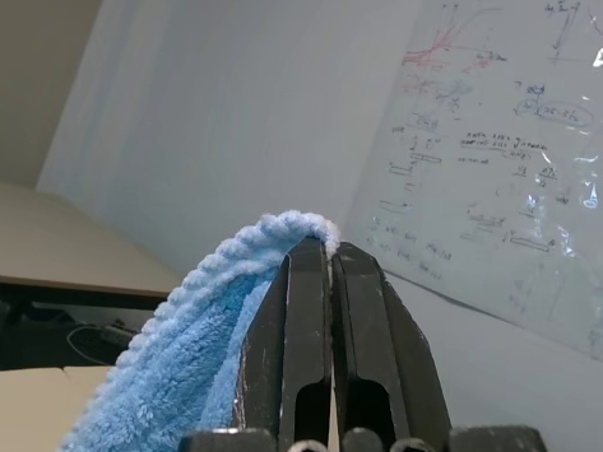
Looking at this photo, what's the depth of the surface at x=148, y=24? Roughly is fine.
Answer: 234 cm.
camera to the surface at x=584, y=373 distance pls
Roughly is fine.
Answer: 121 cm.
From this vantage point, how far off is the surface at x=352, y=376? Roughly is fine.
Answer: 8 cm.
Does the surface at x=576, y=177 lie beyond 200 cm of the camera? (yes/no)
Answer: No.
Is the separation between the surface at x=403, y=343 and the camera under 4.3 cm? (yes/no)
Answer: No.
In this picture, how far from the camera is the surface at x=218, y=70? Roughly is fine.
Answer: 209 cm.
